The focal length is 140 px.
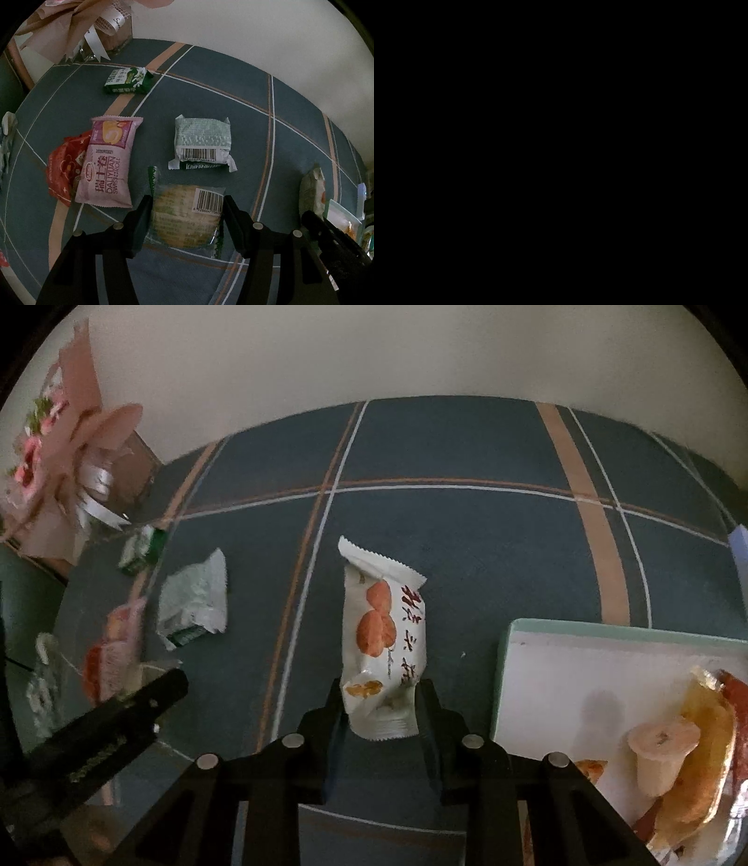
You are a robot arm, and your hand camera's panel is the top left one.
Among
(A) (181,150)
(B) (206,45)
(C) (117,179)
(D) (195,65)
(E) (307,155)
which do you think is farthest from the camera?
(B) (206,45)

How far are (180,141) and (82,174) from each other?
4.21 inches

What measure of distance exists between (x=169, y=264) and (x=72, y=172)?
14.7 centimetres

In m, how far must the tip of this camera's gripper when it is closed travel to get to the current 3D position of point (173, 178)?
0.035

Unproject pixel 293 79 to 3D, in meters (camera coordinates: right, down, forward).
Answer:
(0.269, -0.205, 0.240)

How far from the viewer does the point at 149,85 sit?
7.58 inches

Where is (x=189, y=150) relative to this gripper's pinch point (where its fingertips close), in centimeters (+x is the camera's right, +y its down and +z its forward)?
(0.3, -4.6, 1.4)

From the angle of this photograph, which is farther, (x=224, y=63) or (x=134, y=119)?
(x=224, y=63)

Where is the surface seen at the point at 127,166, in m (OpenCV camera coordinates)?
(-0.059, 0.005, 0.138)

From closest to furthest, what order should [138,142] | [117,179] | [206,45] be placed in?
[117,179]
[138,142]
[206,45]

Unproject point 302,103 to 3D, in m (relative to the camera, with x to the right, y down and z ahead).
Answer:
(0.286, -0.143, 0.244)

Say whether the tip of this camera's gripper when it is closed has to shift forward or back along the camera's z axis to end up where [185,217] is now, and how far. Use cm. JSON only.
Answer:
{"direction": "back", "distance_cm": 4.0}

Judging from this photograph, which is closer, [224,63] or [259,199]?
[259,199]

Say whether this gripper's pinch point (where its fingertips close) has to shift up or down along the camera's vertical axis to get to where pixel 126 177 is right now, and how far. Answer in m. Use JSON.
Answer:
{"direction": "up", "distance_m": 0.019}

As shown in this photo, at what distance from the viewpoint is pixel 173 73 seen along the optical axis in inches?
8.63

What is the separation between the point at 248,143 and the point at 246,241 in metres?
0.146

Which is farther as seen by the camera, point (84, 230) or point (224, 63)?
point (224, 63)

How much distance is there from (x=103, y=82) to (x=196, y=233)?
0.894ft

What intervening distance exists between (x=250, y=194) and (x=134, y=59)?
0.321 metres

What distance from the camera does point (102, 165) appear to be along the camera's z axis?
12.2 centimetres

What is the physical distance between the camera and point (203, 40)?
0.252 meters

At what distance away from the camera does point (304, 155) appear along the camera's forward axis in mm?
189

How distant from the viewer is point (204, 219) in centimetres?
9.3

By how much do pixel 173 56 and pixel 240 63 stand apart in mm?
152

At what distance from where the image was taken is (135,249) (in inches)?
2.50

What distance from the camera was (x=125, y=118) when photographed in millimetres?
157

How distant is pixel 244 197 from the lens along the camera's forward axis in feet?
0.520
